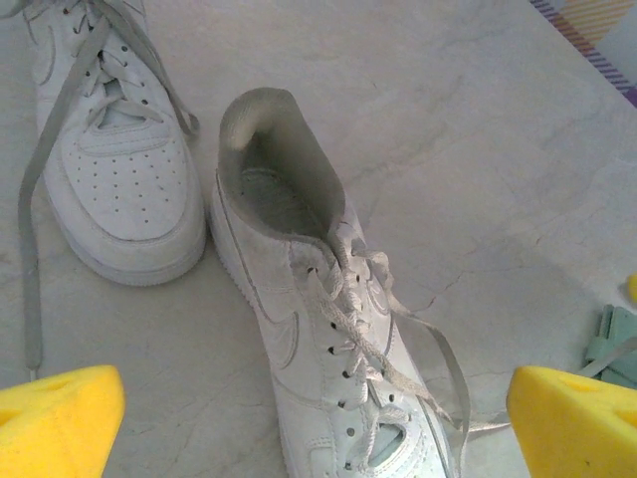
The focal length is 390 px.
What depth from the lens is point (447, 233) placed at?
343mm

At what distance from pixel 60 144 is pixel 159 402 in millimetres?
171

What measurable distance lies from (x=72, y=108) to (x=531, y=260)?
378mm

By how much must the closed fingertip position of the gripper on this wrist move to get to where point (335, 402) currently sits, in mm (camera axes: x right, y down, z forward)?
(10, 42, 93)

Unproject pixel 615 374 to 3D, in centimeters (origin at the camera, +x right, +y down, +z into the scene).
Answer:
(22.8, 10.1, 29.2)

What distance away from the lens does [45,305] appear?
243 millimetres

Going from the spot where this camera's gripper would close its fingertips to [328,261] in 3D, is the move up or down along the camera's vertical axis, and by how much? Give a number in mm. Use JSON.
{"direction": "up", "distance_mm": 25}

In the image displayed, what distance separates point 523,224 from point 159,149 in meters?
0.323

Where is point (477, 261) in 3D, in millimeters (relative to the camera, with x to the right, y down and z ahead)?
(142, 18, 335)

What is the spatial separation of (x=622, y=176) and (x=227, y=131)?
0.458m

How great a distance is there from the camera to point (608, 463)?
6.5 cm

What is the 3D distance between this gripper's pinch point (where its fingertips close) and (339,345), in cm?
9.5

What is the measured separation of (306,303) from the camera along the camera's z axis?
187mm

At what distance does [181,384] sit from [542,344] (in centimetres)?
27.5

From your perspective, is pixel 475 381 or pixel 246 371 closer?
pixel 246 371

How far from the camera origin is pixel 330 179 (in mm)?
228

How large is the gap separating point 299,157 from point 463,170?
0.215 m

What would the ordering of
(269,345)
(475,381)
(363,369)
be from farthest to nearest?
(475,381), (269,345), (363,369)

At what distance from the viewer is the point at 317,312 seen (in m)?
0.185

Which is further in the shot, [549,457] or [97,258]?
[97,258]

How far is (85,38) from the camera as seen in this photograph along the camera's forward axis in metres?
0.236

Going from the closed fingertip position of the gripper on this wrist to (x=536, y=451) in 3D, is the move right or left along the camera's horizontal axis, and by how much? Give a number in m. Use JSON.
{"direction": "right", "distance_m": 0.048}

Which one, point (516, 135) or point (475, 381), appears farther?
point (516, 135)

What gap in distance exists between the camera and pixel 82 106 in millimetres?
240

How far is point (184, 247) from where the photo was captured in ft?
0.809

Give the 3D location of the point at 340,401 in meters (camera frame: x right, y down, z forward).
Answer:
(0.013, 0.077, 0.185)

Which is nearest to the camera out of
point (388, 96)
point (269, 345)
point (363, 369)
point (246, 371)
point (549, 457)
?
point (549, 457)
